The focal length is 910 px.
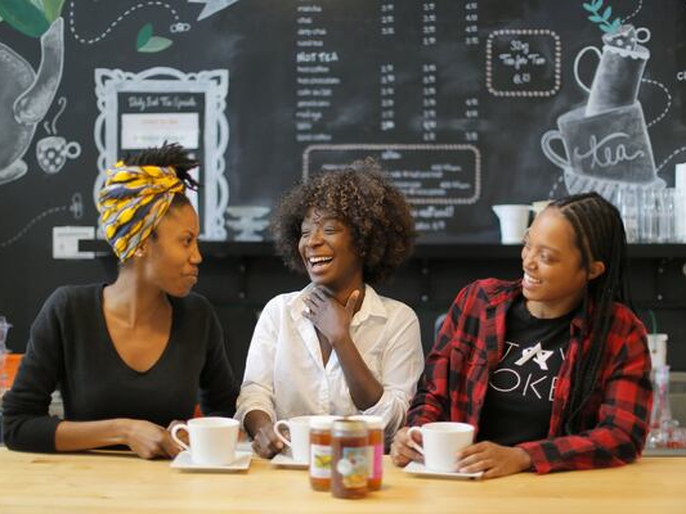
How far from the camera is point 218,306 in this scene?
13.5 ft

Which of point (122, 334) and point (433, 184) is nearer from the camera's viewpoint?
point (122, 334)

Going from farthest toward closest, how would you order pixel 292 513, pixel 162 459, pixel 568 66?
pixel 568 66, pixel 162 459, pixel 292 513

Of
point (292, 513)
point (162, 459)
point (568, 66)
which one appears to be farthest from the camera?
point (568, 66)

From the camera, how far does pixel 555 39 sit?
402cm

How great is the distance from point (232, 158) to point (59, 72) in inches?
34.7

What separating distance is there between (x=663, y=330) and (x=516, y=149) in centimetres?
103

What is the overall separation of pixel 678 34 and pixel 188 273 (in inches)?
114

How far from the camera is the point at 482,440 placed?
6.49ft

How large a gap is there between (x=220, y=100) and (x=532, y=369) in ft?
8.29

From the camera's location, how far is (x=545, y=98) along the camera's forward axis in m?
4.02

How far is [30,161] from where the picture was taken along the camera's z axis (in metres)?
4.11

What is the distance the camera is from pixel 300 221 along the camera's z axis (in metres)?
2.49

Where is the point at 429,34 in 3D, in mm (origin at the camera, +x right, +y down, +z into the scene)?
(380, -984, 4018)

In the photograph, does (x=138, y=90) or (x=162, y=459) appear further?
(x=138, y=90)

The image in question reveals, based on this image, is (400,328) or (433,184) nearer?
(400,328)

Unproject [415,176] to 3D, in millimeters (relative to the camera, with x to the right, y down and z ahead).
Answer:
(319, -356, 4037)

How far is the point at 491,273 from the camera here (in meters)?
4.09

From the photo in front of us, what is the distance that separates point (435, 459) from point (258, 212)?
8.48ft

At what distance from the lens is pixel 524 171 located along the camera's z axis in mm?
4027

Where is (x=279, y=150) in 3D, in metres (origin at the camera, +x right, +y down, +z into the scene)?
(-0.28, -0.47, 4.07)

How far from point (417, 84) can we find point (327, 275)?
1.95m

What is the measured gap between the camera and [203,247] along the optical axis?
386 cm
